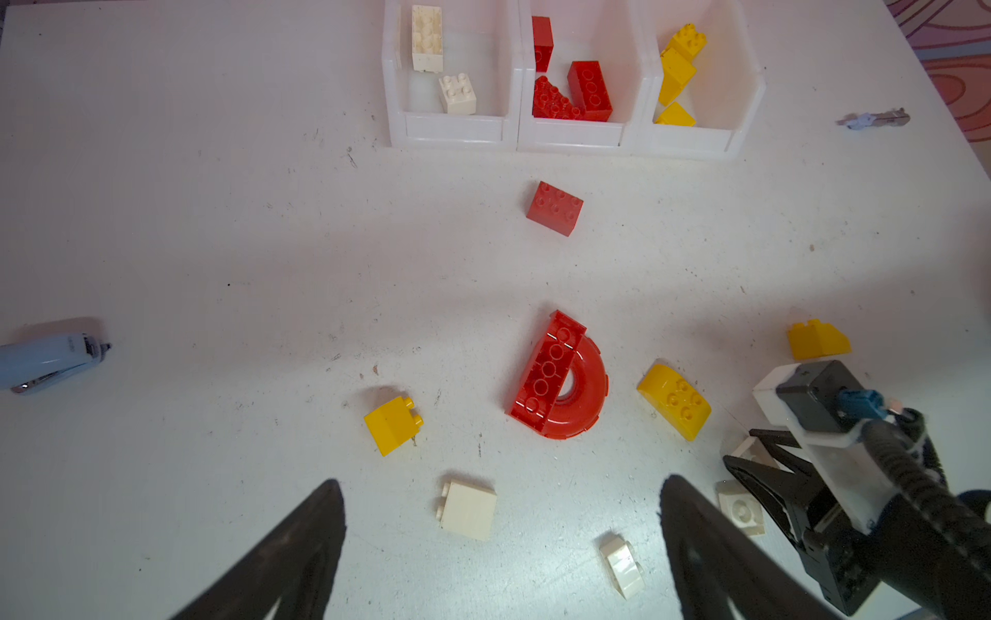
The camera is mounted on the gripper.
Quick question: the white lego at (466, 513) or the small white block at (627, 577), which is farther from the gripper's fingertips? The small white block.
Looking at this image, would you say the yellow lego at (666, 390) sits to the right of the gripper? Yes.
